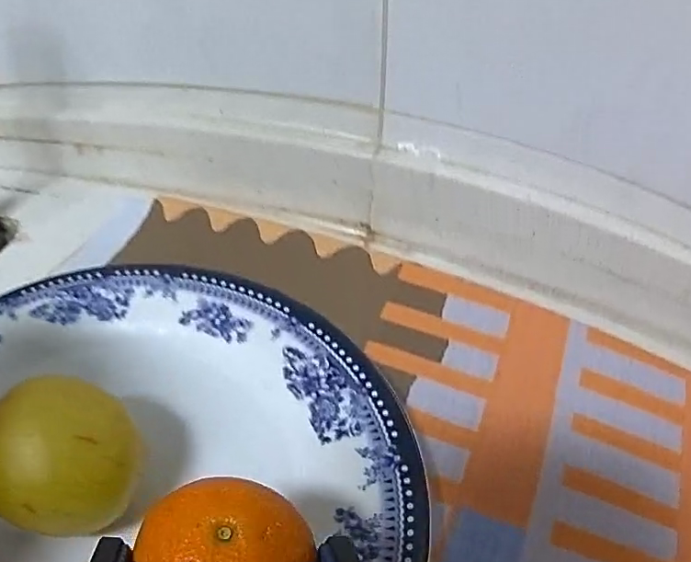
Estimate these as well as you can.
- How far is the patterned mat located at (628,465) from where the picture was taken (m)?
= 0.186
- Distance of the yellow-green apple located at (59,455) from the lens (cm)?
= 12.4
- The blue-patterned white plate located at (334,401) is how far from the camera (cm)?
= 18.5
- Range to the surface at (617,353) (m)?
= 0.227
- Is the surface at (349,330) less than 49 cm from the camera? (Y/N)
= Y
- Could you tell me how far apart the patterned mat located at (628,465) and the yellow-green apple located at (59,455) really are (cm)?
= 19.2
